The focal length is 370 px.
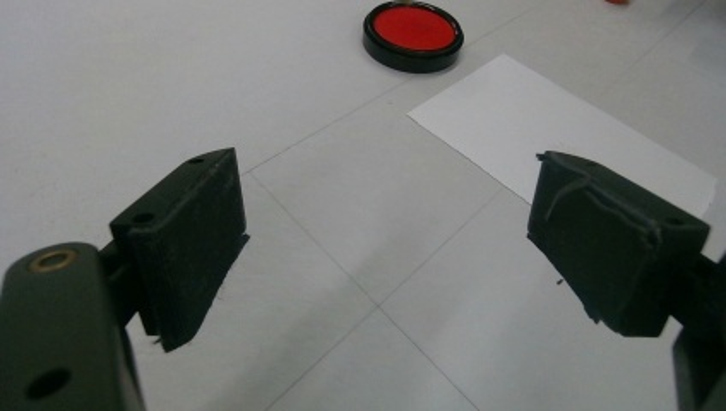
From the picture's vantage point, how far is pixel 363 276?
159 mm

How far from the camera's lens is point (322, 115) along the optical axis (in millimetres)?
214

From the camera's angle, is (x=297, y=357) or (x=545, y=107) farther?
(x=545, y=107)

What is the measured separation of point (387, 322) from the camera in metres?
0.149

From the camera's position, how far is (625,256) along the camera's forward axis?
0.070m

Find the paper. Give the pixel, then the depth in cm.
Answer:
[555,129], 22.6 cm

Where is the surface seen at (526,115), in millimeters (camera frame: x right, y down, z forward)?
(102, -56, 230)

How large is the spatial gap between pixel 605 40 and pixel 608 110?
0.090 m

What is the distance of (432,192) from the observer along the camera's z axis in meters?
0.189

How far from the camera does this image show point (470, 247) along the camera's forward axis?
0.567ft

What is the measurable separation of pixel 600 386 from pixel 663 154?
0.511ft

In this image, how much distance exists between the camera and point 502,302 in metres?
0.158

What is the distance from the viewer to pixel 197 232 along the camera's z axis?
3.11 inches

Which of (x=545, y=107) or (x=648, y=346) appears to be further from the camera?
(x=545, y=107)

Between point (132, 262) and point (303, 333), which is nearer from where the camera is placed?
point (132, 262)

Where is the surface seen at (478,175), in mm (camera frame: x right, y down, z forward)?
(62, -16, 199)

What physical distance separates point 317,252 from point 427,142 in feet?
0.299

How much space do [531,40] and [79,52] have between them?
12.15 inches
